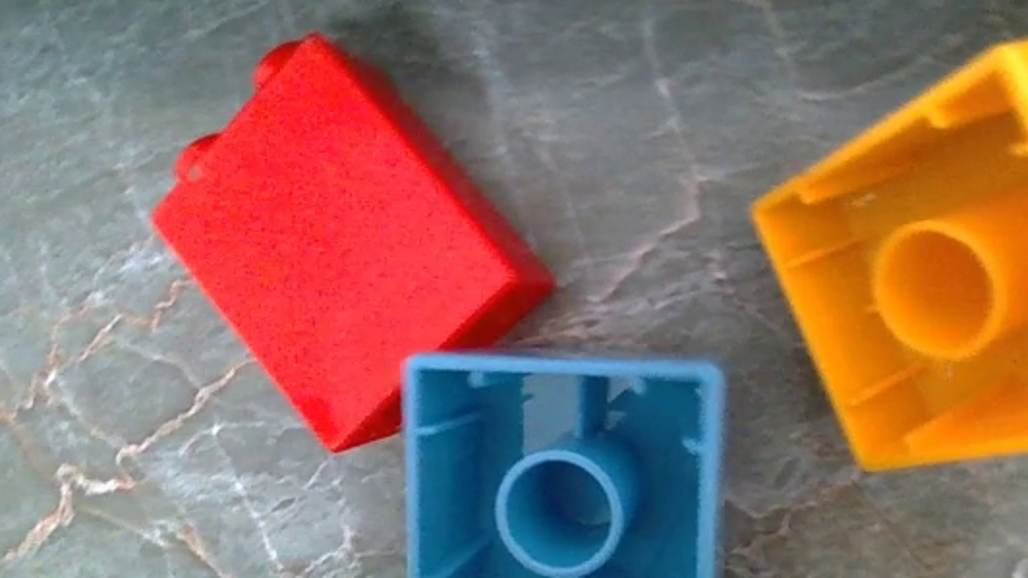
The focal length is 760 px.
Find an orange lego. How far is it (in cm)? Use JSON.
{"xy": [992, 260], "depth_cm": 6.4}
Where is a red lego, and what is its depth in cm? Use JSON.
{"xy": [339, 238], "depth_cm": 8.7}
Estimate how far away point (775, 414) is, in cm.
9.2
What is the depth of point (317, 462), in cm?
10.7
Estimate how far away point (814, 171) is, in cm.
7.3
